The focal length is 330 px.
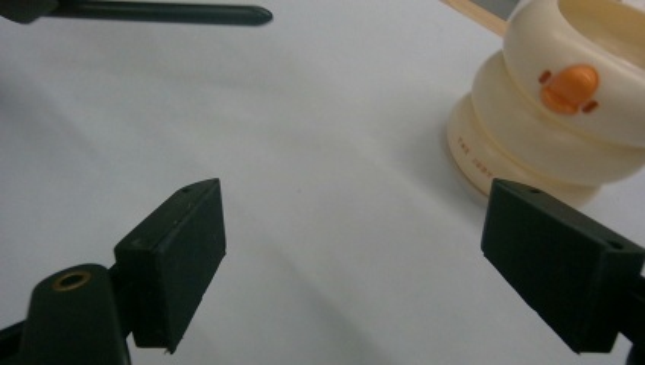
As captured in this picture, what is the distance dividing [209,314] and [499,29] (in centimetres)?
44.8

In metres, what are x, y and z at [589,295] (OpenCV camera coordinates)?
(0.054, 0.023, 0.066)

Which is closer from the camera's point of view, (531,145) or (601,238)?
(601,238)

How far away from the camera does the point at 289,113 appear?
0.748 ft

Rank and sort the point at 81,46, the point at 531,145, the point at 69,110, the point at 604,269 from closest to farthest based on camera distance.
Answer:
the point at 604,269, the point at 531,145, the point at 69,110, the point at 81,46

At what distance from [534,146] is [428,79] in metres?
0.132

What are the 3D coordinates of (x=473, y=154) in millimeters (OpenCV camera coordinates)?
(93, -17, 201)

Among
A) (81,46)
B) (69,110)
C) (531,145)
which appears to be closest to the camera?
(531,145)

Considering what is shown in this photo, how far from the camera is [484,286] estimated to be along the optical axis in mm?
180

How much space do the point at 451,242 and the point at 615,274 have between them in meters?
0.130

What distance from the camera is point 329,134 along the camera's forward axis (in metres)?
0.223

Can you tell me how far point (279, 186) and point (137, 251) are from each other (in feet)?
0.428

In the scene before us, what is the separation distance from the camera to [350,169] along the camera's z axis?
20.9 cm

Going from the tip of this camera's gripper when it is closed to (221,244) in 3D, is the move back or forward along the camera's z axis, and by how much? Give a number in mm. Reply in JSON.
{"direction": "back", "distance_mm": 17}

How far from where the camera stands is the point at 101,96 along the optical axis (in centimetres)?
20.6

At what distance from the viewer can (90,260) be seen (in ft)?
0.494

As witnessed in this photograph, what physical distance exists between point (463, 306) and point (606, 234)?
4.65 inches

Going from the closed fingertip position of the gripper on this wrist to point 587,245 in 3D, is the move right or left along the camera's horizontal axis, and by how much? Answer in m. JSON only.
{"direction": "right", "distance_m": 0.045}

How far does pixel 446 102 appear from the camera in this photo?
0.268 metres

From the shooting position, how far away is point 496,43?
13.53 inches

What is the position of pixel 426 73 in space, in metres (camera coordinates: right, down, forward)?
(0.091, -0.094, 0.287)

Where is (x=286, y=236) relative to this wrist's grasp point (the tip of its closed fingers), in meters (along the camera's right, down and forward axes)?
(-0.027, 0.022, 0.063)

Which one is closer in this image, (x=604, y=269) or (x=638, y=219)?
(x=604, y=269)

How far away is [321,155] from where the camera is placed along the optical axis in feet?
0.692

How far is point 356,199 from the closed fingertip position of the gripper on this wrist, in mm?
85

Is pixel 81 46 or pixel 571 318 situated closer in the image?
pixel 571 318
